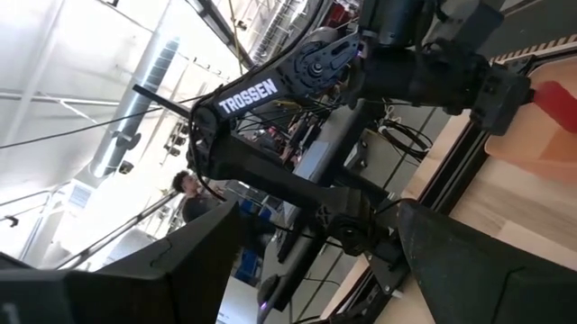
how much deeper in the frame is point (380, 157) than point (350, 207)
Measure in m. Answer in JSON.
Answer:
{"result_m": 2.68}
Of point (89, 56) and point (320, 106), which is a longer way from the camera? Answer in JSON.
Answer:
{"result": "point (89, 56)"}
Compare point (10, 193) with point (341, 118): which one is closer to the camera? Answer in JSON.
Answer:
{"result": "point (341, 118)"}
